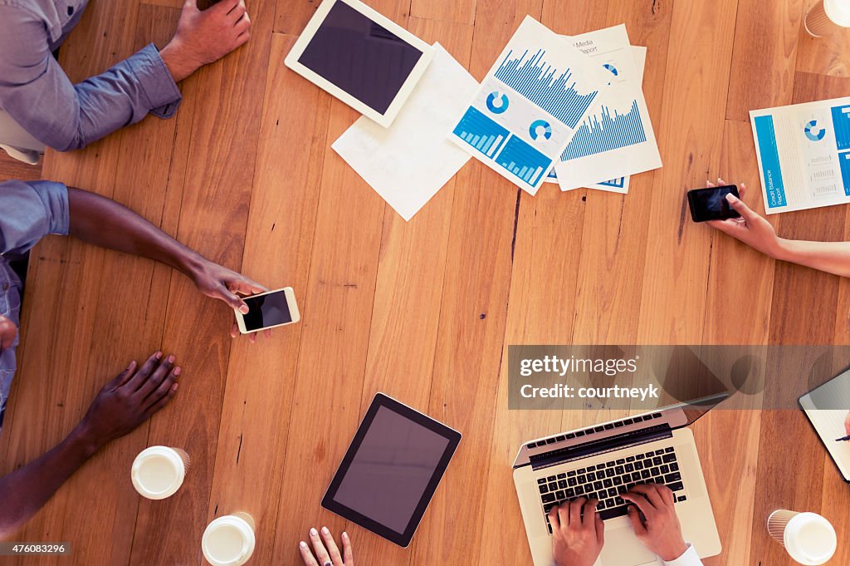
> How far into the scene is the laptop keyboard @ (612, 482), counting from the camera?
Maybe 145.8 cm.
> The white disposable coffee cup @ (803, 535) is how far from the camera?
141.0 cm or so.
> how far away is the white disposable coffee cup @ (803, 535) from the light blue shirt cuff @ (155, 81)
About 143.4 cm.
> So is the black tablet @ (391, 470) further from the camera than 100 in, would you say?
nope
